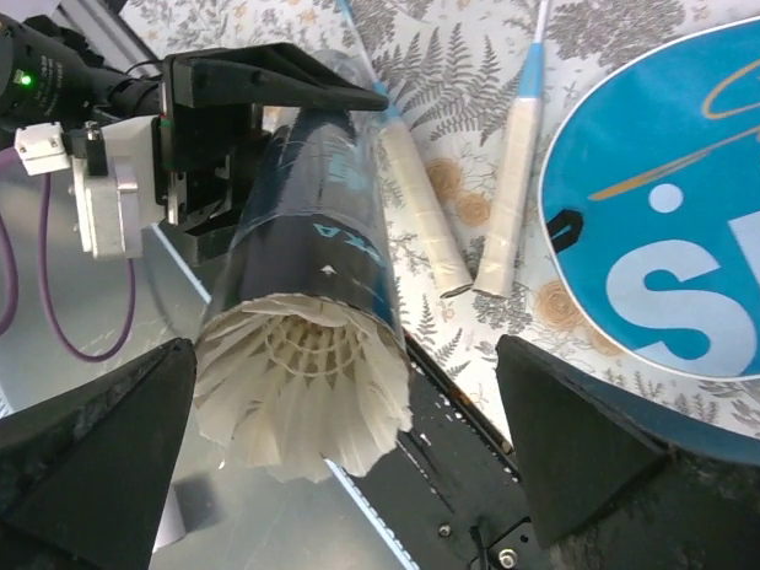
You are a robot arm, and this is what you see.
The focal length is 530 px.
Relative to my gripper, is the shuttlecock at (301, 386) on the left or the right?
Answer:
left
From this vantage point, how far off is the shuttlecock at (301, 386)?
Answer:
165 mm
